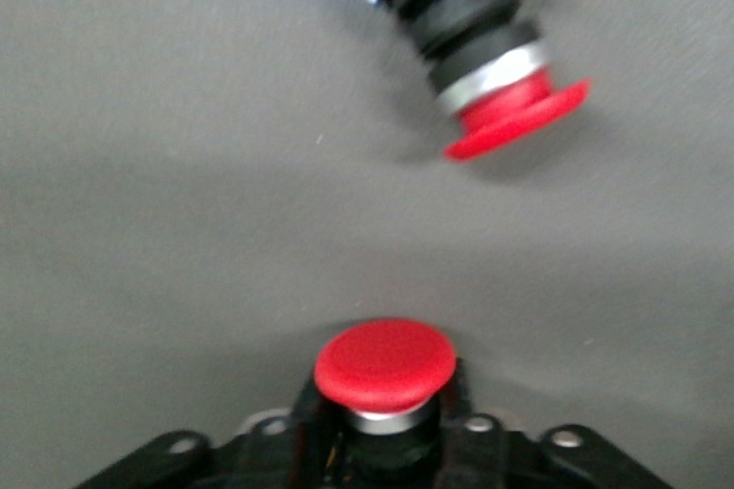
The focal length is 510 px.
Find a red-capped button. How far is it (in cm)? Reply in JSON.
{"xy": [383, 366], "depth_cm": 13.3}
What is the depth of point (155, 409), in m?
0.172
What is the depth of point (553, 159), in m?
0.148
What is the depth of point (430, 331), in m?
0.150
